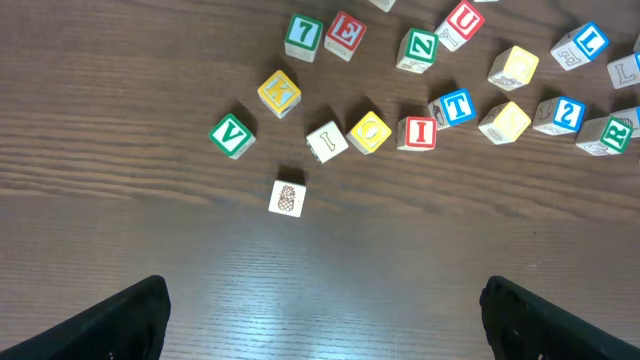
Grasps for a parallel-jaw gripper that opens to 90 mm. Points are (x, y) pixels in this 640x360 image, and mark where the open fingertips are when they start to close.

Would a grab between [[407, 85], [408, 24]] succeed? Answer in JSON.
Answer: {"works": true}

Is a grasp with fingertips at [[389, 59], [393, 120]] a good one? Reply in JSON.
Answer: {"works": false, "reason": "slips"}

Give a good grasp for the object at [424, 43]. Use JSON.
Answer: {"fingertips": [[388, 49], [437, 61]]}

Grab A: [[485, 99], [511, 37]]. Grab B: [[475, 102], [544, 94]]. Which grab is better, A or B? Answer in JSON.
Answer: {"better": "A", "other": "slips"}

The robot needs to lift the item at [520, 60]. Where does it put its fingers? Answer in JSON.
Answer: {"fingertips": [[485, 50], [532, 80]]}

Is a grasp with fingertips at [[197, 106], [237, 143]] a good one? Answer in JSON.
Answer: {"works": false, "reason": "finger_hits_object"}

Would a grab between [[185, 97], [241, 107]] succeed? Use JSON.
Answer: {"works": false, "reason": "slips"}

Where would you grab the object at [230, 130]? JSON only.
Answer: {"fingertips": [[215, 119], [254, 157]]}

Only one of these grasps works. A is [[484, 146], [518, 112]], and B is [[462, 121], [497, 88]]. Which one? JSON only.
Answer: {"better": "A", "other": "slips"}

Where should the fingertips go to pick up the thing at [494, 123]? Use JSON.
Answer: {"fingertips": [[487, 104], [509, 145]]}

